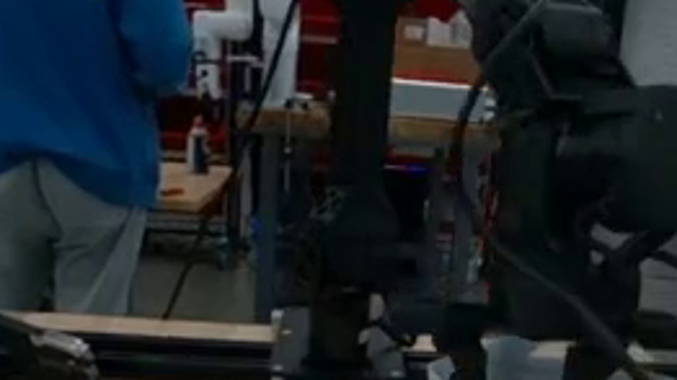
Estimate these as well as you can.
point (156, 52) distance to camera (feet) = 4.8
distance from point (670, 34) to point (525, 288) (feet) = 16.3
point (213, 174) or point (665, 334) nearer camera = point (665, 334)
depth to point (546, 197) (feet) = 1.6
